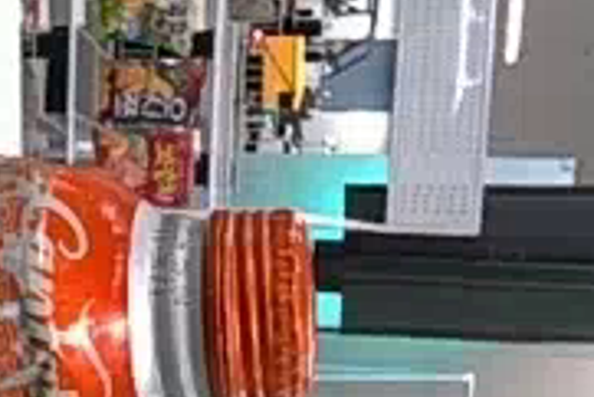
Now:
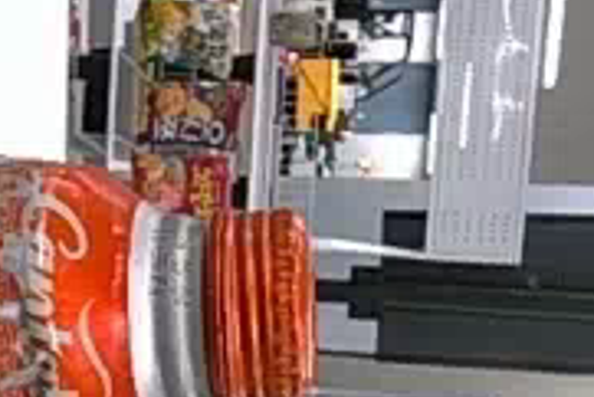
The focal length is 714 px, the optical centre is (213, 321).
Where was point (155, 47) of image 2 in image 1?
[115, 24]
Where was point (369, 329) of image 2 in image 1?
[333, 303]
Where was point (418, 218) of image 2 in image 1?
[379, 191]
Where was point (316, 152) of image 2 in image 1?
[283, 130]
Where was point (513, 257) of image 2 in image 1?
[472, 229]
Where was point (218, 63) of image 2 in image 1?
[178, 40]
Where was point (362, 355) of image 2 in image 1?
[327, 329]
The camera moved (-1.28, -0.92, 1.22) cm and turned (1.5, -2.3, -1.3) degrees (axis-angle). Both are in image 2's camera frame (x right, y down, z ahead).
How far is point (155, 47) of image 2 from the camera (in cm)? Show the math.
Same point in image 1: (115, 24)
Lens distortion: small
Corrected for the turn = (115, 24) rotated by (-1.5, 2.3, 1.3) degrees = (151, 45)
Disparity in x = 151 - 155 = -4 px, too small to triangulate
Depth by eye: about 145.7 cm
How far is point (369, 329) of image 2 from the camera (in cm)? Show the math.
Same point in image 1: (333, 303)
Lens distortion: small
Corrected for the turn = (333, 303) rotated by (-1.5, 2.3, 1.3) degrees = (363, 325)
Disparity in x = 363 - 369 = -6 px, too small to triangulate
Depth by eye: about 227.3 cm
